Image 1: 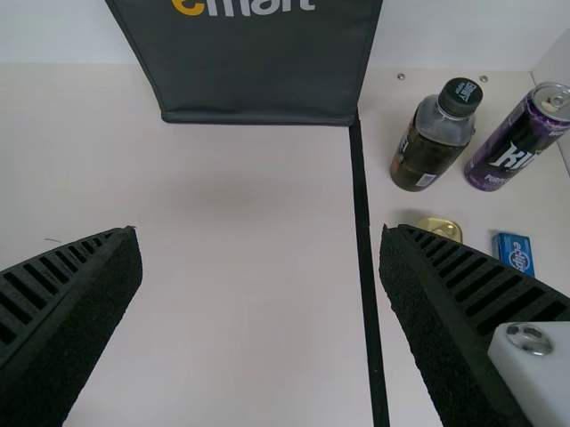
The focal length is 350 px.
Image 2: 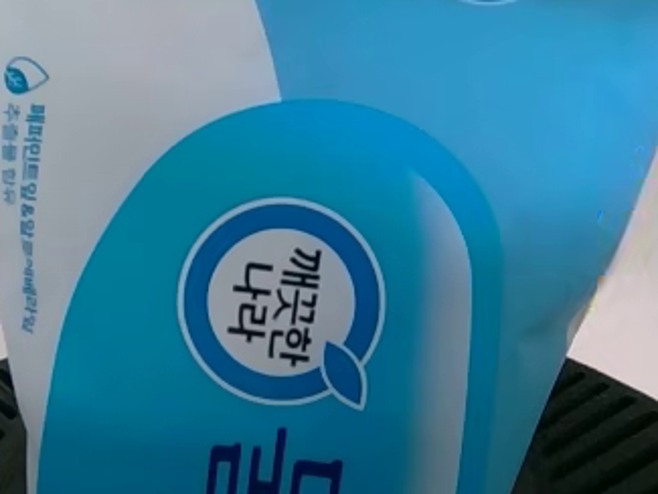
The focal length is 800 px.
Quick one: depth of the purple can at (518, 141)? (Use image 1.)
Seen from the camera, the purple can at (518, 141) lies at a depth of 399 millimeters.
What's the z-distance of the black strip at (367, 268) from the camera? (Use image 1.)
Looking through the camera, the black strip at (367, 268) is about 451 millimeters away.
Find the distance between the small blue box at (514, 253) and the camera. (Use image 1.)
The distance from the camera to the small blue box at (514, 253) is 430 millimeters.
